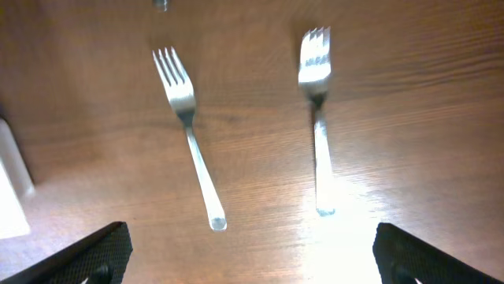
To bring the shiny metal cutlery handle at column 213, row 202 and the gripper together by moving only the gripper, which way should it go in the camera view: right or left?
Left.
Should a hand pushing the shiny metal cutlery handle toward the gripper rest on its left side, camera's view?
Yes.
